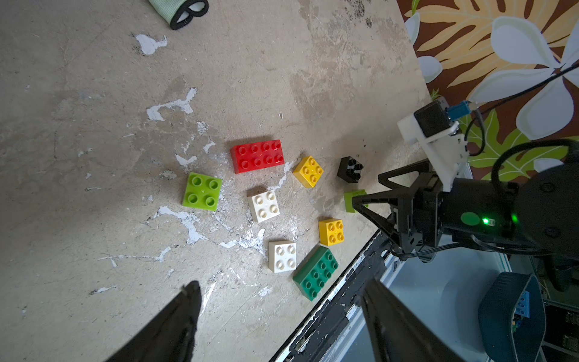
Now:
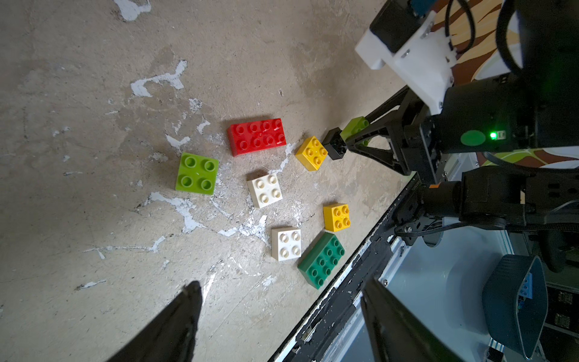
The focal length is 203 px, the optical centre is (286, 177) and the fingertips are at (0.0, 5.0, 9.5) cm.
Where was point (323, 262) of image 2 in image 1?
[317, 274]
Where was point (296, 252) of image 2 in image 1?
[291, 265]
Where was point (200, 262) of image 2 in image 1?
[201, 271]
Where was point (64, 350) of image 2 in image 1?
[77, 350]
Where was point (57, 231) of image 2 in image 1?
[77, 241]
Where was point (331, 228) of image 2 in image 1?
[326, 242]
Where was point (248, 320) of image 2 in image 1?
[245, 328]
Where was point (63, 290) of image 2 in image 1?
[79, 294]
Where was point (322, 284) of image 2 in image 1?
[315, 296]
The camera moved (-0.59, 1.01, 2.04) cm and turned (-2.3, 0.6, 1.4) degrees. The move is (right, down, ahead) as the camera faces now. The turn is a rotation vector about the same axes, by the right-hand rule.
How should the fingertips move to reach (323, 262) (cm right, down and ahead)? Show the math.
Same point in image 1: (317, 274)
Lens distortion: small
With the camera's turn undone = (317, 274) rotated by (2.3, -0.6, -1.4) degrees = (317, 263)
Disparity in x = 317 - 323 = -6 px, too small to triangulate
Depth ≈ 26.9 cm
Right of the camera ≈ 4.8 cm
Down from the camera ≈ 10.5 cm
Offset = (right, down, depth) - fingertips = (4.8, 10.5, 26.9) - (0.0, 5.0, 9.5) = (4.8, 5.5, 17.4) cm
If I closed now, would that point be between the fingertips? no
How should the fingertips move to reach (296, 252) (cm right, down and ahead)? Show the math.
Same point in image 1: (291, 265)
Lens distortion: small
With the camera's turn undone = (291, 265) rotated by (2.3, -0.6, -1.4) degrees = (291, 255)
Disparity in x = 291 - 296 = -5 px, too small to triangulate
Depth ≈ 24.7 cm
Right of the camera ≈ 1.2 cm
Down from the camera ≈ 8.5 cm
Offset = (right, down, depth) - fingertips = (1.2, 8.5, 24.7) - (0.0, 5.0, 9.5) = (1.2, 3.5, 15.2) cm
If I closed now, would that point be between the fingertips? no
